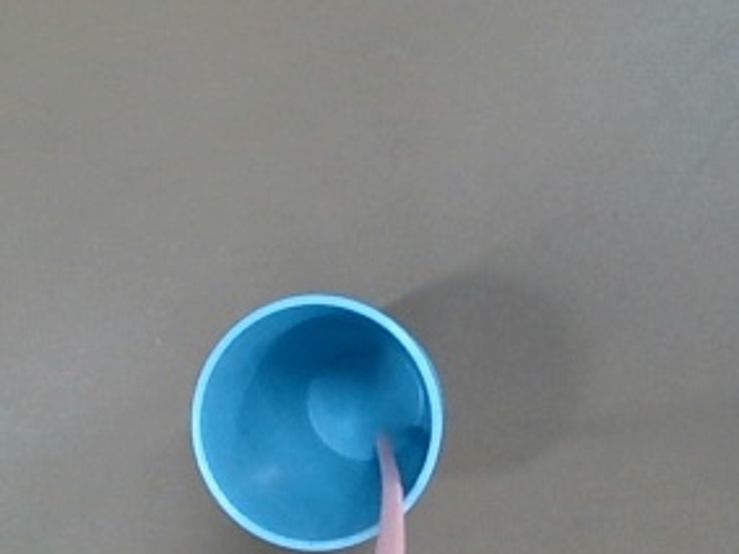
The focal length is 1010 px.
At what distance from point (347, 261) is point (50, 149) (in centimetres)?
13.8

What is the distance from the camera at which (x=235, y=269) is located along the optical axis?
0.42 m

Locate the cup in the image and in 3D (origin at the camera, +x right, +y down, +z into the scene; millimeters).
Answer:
(266,435), at (-37, 58, 370)

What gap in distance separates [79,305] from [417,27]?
0.604ft

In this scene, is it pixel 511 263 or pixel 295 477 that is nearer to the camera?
pixel 295 477

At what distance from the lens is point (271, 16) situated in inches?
16.78

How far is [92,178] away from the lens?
17.19 inches

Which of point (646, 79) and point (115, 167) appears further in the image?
point (115, 167)

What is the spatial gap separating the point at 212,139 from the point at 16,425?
14.9 centimetres

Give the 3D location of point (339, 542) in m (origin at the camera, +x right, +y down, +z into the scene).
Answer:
(-0.009, 0.080, 0.302)

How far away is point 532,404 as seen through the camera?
15.83 inches

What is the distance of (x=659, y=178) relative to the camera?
15.67 inches

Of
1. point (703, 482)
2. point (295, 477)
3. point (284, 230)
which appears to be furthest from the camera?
point (284, 230)

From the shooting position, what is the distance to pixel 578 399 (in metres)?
0.40

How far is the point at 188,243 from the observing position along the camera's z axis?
42.8 cm

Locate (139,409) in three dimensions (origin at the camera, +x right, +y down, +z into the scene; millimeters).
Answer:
(-97, 56, 429)

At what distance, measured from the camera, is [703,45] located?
0.40 metres

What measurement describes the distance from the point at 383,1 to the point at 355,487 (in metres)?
0.20
